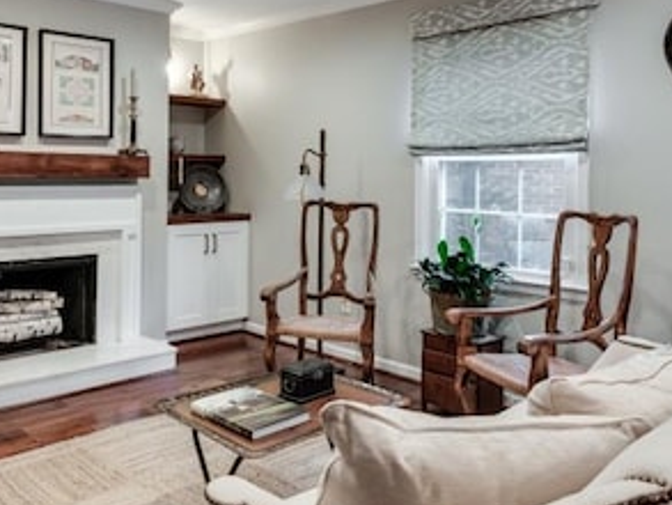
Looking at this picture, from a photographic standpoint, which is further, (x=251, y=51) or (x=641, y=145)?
(x=251, y=51)

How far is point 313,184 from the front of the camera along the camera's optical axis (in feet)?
15.0

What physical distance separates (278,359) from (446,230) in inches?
57.3

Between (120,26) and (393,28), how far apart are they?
5.90ft

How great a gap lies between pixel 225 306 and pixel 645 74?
332 cm

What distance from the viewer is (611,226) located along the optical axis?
3.36m

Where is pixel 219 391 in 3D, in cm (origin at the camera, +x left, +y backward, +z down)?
(46, -258, 52)

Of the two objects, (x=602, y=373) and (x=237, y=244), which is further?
(x=237, y=244)

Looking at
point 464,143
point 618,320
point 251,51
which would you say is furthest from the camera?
point 251,51

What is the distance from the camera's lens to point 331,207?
14.7 ft

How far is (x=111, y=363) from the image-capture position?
4041 millimetres

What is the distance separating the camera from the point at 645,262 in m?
3.44

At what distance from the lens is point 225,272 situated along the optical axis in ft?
17.3

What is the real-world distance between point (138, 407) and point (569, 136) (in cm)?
271

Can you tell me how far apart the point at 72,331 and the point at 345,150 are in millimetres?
2233

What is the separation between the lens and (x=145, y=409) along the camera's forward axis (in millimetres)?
3692

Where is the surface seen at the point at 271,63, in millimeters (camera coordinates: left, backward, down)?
(509, -5057, -1471)

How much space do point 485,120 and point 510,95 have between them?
19 cm

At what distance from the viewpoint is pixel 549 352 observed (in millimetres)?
3135

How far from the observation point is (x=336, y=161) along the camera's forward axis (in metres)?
4.71

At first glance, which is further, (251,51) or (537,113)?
(251,51)

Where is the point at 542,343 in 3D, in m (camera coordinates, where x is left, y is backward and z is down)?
(-0.85, -3.02, 0.37)

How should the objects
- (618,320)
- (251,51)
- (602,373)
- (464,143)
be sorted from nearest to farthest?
(602,373)
(618,320)
(464,143)
(251,51)
